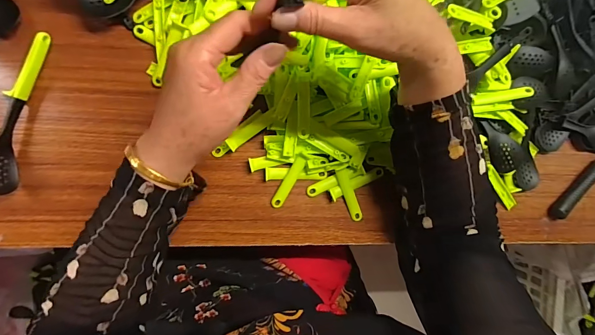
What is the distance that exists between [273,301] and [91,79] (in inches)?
13.63

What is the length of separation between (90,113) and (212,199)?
0.17 meters

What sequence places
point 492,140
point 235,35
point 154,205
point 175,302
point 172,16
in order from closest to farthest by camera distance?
point 235,35 < point 154,205 < point 172,16 < point 492,140 < point 175,302

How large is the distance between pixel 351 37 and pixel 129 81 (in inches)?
10.95

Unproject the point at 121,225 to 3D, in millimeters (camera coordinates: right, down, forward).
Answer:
(-146, 48, 279)

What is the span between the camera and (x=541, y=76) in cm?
40.7

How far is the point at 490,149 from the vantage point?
41.6cm

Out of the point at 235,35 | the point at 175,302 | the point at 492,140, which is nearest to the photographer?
the point at 235,35

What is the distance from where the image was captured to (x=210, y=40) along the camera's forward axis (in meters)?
0.24

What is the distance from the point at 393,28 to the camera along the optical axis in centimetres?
23.6

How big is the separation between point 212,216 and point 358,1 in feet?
0.92

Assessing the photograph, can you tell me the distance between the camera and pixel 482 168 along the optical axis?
31.0 cm

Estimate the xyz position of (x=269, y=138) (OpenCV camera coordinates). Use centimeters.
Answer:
(-3.3, -3.4, 39.0)

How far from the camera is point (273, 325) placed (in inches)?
12.79

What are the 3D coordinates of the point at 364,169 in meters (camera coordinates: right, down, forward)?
(0.084, 0.002, 0.405)

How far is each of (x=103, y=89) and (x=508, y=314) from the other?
467mm

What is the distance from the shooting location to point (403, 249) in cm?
38.7

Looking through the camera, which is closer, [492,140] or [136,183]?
[136,183]

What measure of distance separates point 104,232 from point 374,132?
29.7cm

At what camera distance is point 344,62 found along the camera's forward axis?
15.02 inches

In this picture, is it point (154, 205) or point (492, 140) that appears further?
point (492, 140)

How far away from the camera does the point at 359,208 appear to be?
16.33 inches

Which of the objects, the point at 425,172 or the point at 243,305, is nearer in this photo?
the point at 425,172
